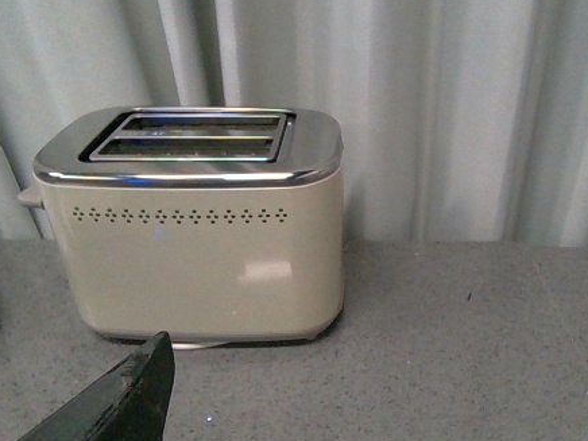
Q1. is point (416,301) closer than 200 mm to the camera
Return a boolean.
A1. False

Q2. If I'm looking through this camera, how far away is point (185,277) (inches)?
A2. 18.0

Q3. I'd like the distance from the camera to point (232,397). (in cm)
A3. 45.2

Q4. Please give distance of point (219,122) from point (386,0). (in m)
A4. 0.204

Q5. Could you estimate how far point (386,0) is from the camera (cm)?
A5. 52.5

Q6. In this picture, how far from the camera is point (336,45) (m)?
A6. 0.578

